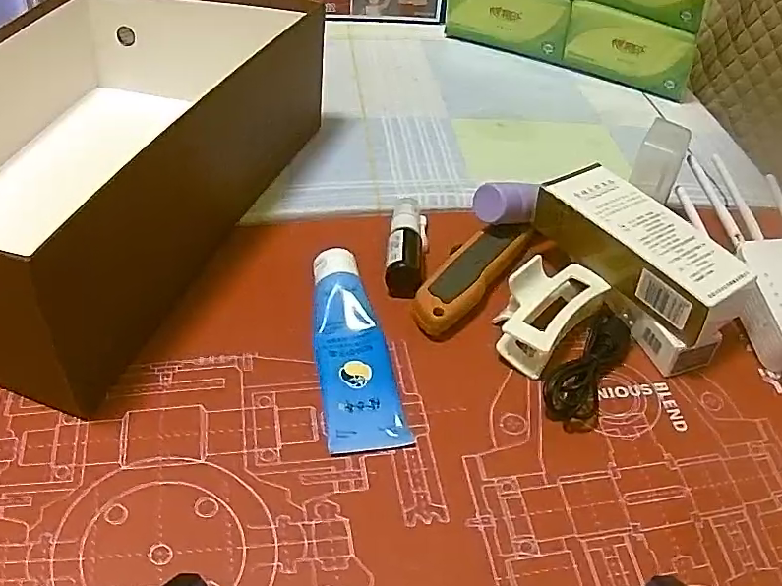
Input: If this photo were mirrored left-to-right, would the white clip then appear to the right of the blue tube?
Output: no
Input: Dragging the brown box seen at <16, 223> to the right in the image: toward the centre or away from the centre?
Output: toward the centre
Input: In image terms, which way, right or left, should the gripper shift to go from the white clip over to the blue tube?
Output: left
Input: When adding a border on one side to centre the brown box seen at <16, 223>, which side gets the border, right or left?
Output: left
